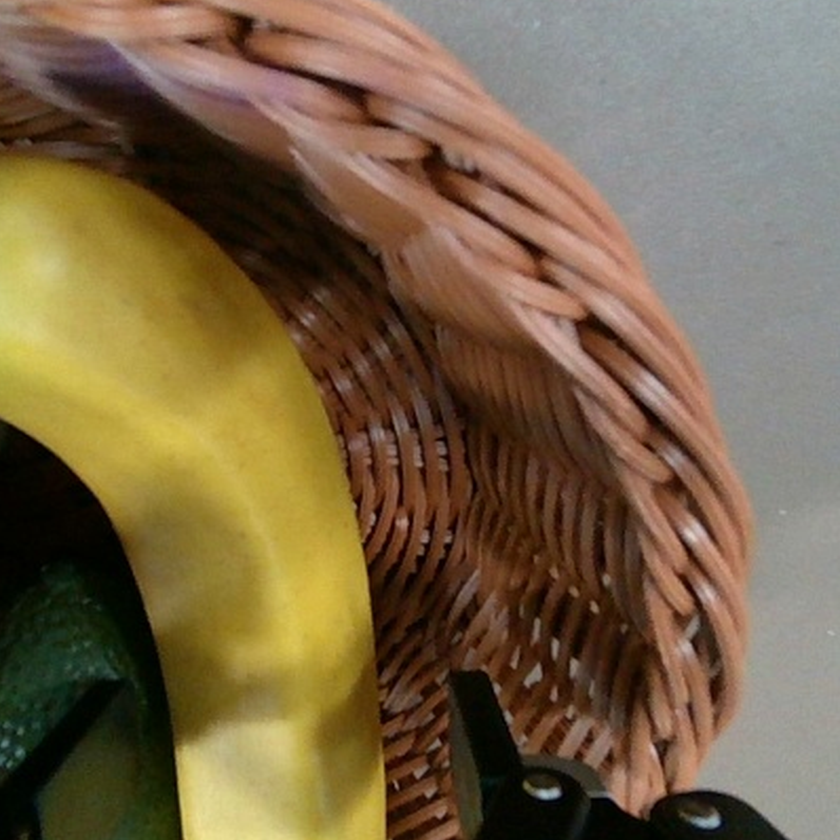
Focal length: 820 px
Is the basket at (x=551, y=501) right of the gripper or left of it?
Right, no doubt.
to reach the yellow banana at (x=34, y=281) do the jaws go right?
no
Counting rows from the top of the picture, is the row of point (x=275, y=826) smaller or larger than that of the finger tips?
The row number is larger for point (x=275, y=826).
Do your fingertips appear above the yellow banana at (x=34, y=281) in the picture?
No.
